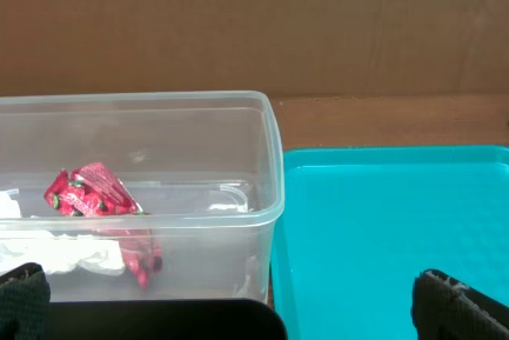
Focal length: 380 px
Prompt: Depth to the red wrapper @ (88, 194), please.
Response: About 338mm.

Prompt: To get my fingers lined up with the red wrapper @ (88, 194), which way and how far do I move sideways?
Response: 129mm to the left to line up with the red wrapper @ (88, 194).

